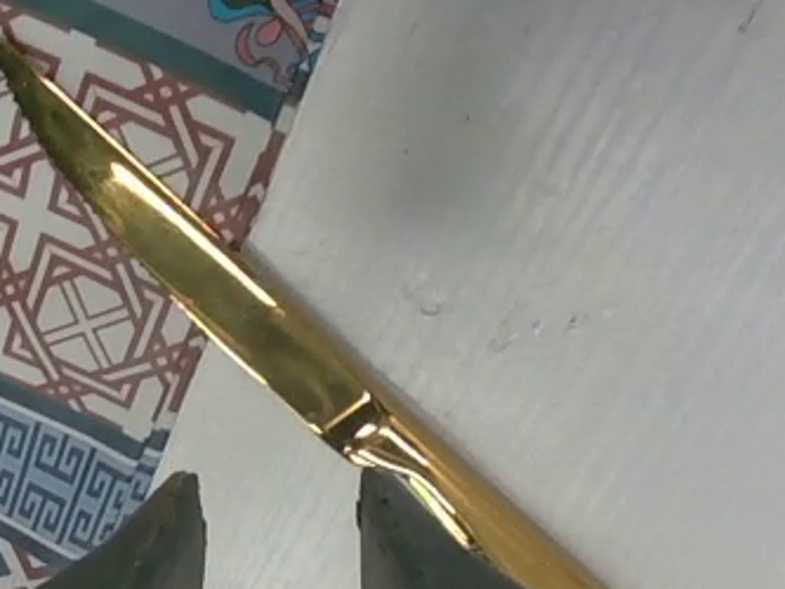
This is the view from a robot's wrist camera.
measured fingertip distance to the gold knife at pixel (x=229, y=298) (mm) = 59
